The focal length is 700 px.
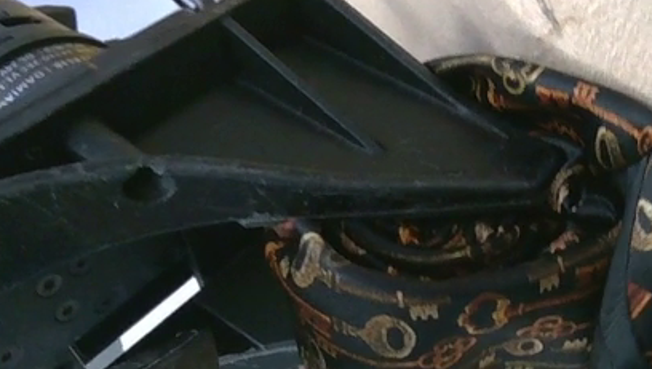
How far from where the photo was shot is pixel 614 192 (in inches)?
4.88

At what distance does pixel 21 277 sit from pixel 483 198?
8.8 cm

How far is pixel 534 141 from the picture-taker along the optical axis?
13.8cm

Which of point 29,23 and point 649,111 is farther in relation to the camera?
point 29,23

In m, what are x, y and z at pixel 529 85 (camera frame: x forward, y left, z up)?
(0.134, -0.041, 0.020)

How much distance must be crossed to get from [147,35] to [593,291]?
4.28 inches

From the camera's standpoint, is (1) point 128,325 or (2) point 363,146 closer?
(2) point 363,146

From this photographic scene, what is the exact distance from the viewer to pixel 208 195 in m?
0.14

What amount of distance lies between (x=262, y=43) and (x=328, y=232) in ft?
0.17

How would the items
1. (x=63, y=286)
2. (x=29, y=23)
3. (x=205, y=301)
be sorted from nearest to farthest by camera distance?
(x=63, y=286)
(x=205, y=301)
(x=29, y=23)

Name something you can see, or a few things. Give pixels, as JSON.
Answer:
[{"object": "rolled tie", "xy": [469, 315]}]

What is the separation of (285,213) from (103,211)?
0.03m

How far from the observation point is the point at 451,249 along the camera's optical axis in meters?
0.13

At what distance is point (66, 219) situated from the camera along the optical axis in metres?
0.13

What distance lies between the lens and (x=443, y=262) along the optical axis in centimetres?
13.1

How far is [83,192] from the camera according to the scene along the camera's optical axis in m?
0.13

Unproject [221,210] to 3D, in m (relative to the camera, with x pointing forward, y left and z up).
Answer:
(0.137, 0.019, -0.005)

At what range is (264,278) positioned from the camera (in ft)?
0.62
